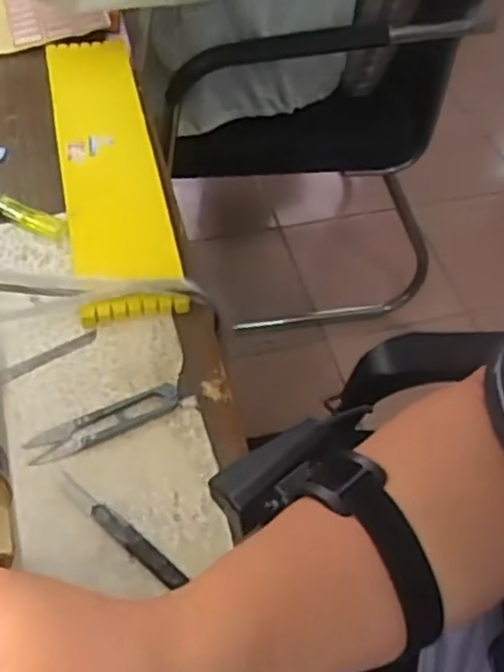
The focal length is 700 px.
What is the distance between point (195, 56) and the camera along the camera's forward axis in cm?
89.0

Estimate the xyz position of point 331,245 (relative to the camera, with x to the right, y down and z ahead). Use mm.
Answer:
(175, -201, 1541)

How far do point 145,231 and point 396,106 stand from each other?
523mm

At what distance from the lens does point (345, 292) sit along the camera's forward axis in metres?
1.522

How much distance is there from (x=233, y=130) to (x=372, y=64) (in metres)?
0.249

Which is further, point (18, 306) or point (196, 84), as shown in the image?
point (196, 84)

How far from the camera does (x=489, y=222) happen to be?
170.8cm

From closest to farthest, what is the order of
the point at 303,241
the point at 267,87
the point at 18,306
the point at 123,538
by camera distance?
the point at 123,538 < the point at 18,306 < the point at 267,87 < the point at 303,241

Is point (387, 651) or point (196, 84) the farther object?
point (196, 84)

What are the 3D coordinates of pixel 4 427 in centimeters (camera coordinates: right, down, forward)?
(-16.3, 6.0, 46.0)

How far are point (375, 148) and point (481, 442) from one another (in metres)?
0.797

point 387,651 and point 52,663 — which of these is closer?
point 52,663

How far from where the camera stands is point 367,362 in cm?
57.0

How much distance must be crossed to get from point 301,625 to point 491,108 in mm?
2017

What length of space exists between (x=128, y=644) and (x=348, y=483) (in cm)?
12.9

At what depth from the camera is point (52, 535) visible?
428 millimetres

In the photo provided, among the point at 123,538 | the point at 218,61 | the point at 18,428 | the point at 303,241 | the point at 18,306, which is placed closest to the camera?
the point at 123,538

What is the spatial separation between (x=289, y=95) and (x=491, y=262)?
949mm

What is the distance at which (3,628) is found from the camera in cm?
24.1

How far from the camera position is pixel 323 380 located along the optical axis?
4.531ft

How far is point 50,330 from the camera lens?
0.508 metres

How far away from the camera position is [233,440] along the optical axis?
0.470m

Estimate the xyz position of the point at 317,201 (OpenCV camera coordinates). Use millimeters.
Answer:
(166, -341, 1749)
